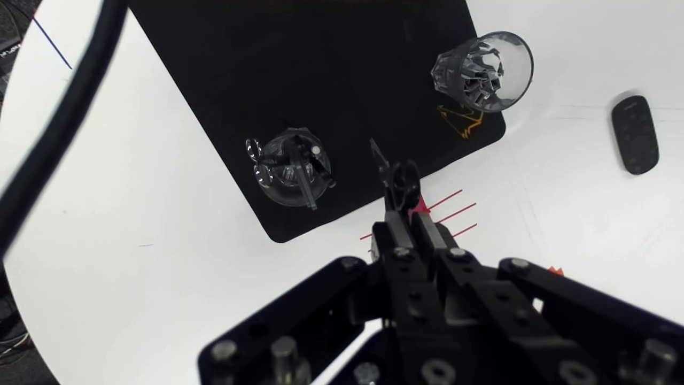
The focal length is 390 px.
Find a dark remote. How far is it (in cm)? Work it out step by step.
Position in the image: (634, 135)
Endpoints: (615, 139), (655, 130)
Size in pixels = √((655 − 615)² + (139 − 130)²) = 41 px
True size ≈ 5.5 cm
Depth = focal length × true size ÷ size in pixels = 390 × 5.5 ÷ 41 = 52.3 cm
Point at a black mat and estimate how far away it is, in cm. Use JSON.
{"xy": [342, 64], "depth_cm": 49.5}
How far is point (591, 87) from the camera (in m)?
0.533
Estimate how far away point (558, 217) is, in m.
0.595
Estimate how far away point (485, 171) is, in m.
0.561
